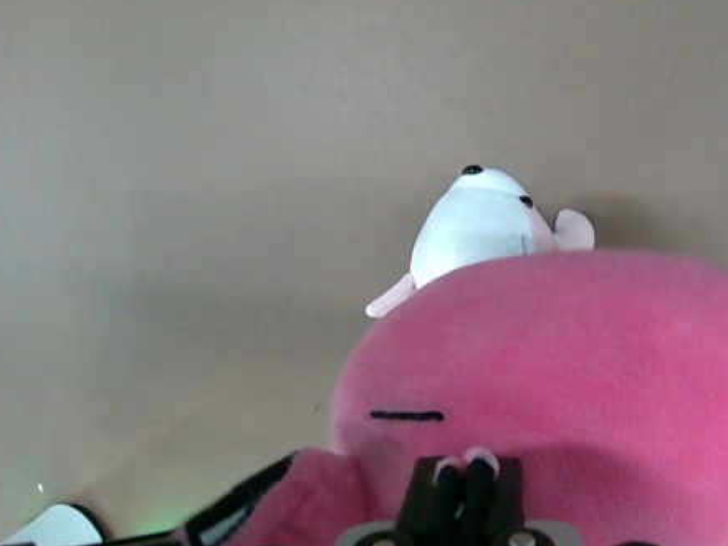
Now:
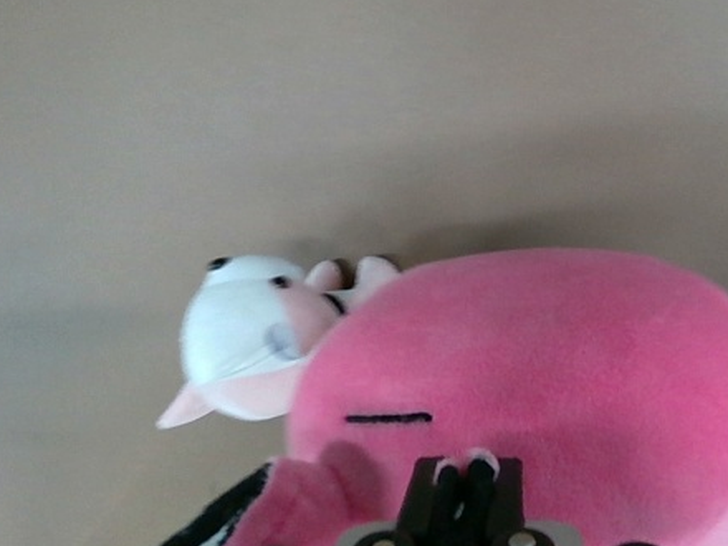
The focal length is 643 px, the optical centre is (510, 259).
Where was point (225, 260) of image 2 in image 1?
[479, 170]
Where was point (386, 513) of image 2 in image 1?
moved
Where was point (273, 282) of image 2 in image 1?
[520, 199]
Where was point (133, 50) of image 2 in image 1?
out of view
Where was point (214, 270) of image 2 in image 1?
[468, 175]
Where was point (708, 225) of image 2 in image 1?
out of view
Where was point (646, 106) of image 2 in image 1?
out of view
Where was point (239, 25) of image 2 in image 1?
out of view
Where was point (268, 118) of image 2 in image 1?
[501, 60]
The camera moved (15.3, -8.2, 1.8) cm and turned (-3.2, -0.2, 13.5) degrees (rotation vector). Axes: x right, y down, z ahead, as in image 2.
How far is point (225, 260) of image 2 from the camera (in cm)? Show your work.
Same point in image 1: (479, 170)
Lens distortion: small
Without the rotation = (479, 170) rotated by (3.2, 0.2, -13.5) degrees = (457, 143)
Shift in x = 457 − 225 = 232 px
Pixels from centre = 457 − 510 = -53 px
Depth = (focal length × move right − pixels from centre × move ahead) ÷ shift = (643 × 15.3 − (-53) × 1.8) ÷ 232 = (9837.9 − (-95.4)) ÷ 232 = 9933.3 ÷ 232 = 42.8 cm
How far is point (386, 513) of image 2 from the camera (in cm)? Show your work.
Same point in image 1: it moved, so can't triangulate
Depth by eye ≈ 15.7 cm
